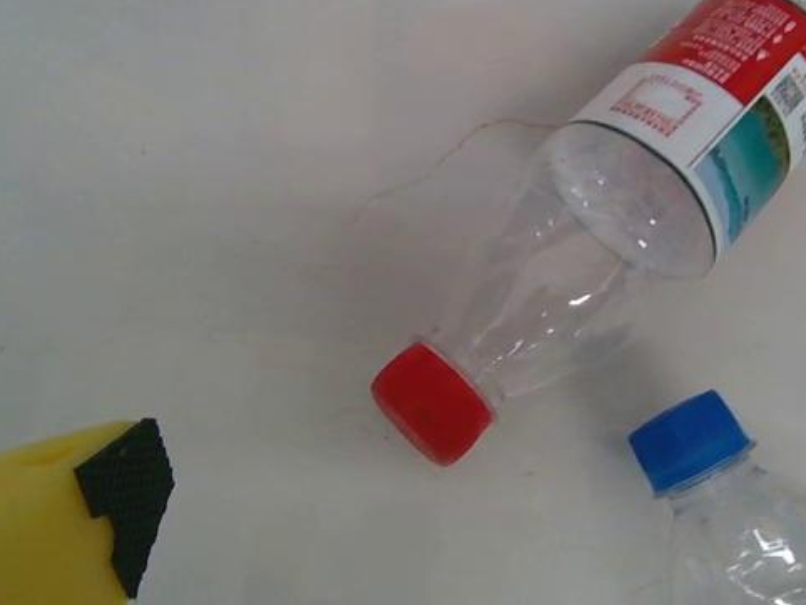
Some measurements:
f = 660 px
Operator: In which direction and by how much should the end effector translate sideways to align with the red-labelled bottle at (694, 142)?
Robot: Right 6.2 cm.
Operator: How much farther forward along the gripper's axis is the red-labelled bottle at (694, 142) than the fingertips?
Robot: About 11.5 cm.
